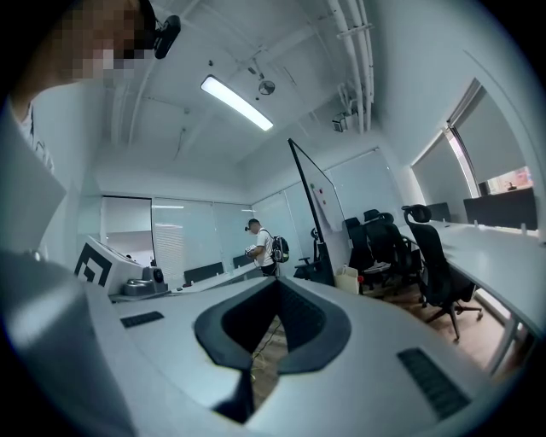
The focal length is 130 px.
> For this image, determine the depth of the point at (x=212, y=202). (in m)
I'd say 2.90m.
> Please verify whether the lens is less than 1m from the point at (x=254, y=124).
no
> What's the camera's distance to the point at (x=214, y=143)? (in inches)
108in.
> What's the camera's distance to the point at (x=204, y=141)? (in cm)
254cm.
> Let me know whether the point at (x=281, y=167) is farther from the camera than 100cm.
yes
